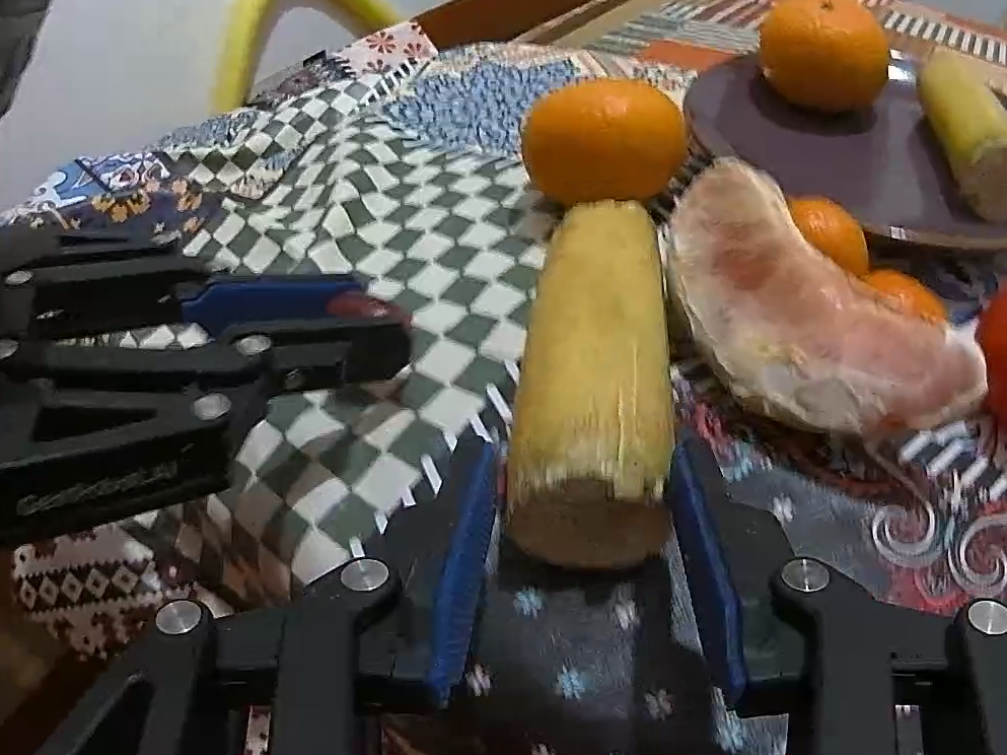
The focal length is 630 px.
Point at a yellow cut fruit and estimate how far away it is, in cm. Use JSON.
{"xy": [592, 431], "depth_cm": 12.4}
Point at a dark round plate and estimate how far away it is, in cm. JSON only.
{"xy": [879, 161], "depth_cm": 25.0}
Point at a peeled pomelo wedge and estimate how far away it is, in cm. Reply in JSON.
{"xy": [795, 335], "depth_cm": 15.3}
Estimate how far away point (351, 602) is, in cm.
7.2
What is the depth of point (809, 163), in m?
0.249
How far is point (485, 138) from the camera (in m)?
0.311
